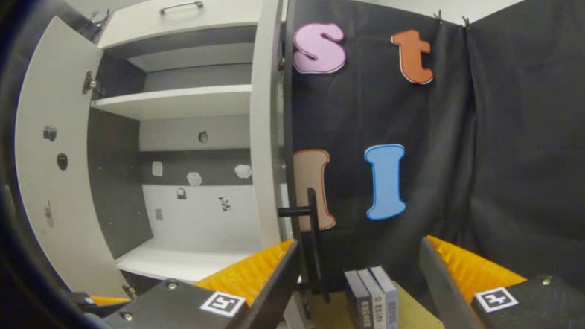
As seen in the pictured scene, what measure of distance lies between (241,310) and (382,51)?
0.94m

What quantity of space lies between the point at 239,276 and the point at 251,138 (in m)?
0.12

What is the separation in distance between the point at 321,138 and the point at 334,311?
2.402ft

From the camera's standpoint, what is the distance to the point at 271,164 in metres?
0.19

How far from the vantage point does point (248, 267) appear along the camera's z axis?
122 millimetres

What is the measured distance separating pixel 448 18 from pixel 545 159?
1054 mm

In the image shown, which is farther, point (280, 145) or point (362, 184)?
point (362, 184)

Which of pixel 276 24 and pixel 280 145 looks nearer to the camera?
pixel 276 24

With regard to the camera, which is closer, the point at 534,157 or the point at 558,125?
the point at 558,125

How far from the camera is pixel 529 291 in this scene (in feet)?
0.15

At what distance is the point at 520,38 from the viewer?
1.500ft

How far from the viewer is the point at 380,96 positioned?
76.7 cm

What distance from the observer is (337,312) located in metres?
0.73

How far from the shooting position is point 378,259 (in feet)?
2.80

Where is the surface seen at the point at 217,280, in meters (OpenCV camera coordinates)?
(-0.042, 0.066, 0.106)

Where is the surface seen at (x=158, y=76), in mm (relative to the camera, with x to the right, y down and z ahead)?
(-455, -294, 642)

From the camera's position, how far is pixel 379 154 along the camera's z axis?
79.2cm

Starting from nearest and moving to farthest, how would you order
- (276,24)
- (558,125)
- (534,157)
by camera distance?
(276,24) < (558,125) < (534,157)

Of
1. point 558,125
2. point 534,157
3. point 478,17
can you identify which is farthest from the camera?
point 478,17

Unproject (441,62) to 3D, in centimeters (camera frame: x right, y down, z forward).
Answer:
(58.2, -47.2, 74.0)

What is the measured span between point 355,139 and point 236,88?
0.49 metres

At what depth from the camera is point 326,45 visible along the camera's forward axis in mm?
750

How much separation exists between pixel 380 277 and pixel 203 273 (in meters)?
0.49
